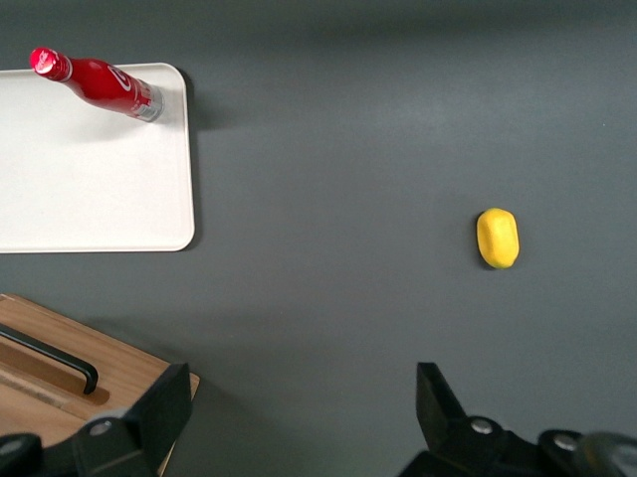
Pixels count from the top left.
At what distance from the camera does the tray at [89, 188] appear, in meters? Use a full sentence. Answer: From the viewpoint of this photo, the tray at [89, 188] is 0.556 meters away.
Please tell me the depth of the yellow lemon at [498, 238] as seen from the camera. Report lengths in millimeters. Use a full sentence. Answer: The range from the camera to the yellow lemon at [498, 238] is 491 millimeters.
